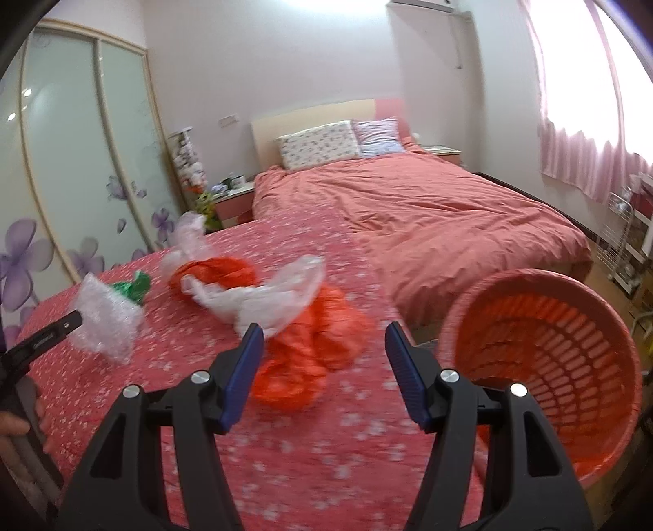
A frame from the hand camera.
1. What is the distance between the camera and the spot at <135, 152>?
1402 mm
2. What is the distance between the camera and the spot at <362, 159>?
1991 mm
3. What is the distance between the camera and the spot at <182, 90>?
1673 mm
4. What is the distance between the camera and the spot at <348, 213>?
1096 mm
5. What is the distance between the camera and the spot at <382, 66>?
1885 mm
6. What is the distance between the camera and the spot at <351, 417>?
159 mm
